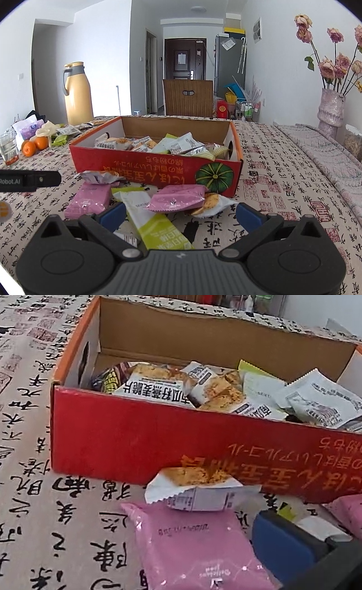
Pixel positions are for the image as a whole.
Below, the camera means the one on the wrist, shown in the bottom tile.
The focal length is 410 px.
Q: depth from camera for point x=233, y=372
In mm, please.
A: 445 mm
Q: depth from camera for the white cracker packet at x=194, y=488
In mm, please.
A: 220 mm
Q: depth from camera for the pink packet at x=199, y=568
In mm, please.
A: 212 mm
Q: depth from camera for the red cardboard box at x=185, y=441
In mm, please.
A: 264 mm
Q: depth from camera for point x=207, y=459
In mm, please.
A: 274 mm
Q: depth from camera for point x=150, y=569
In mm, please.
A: 213 mm
